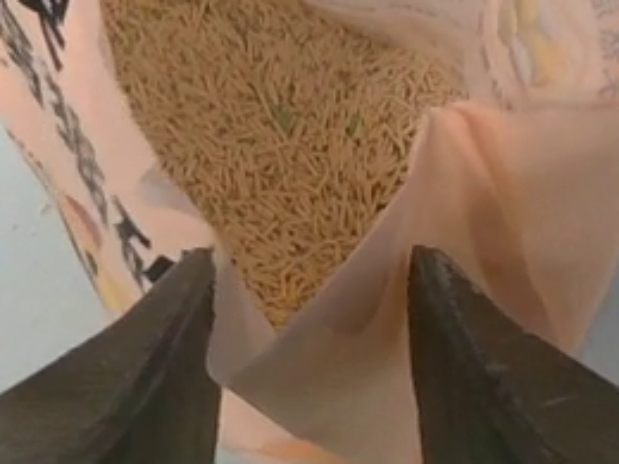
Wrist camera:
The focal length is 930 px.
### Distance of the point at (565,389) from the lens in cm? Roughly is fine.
Roughly 9 cm

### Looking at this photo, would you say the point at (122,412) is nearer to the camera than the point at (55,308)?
Yes

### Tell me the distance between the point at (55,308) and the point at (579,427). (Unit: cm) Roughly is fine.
Roughly 31 cm

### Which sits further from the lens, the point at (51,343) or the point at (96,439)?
The point at (51,343)

